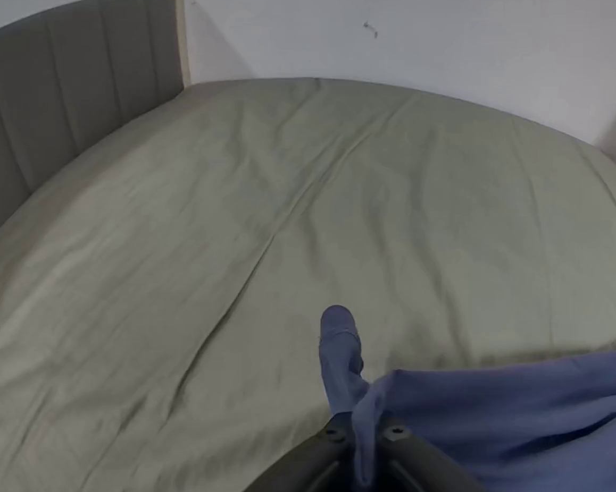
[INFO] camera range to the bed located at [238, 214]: 310 mm
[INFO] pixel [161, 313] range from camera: 222 mm
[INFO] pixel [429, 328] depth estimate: 201 mm
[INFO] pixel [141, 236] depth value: 297 mm
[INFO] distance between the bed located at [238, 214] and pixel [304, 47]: 758 mm
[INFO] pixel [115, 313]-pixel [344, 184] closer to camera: pixel [115, 313]
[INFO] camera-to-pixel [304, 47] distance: 807 mm
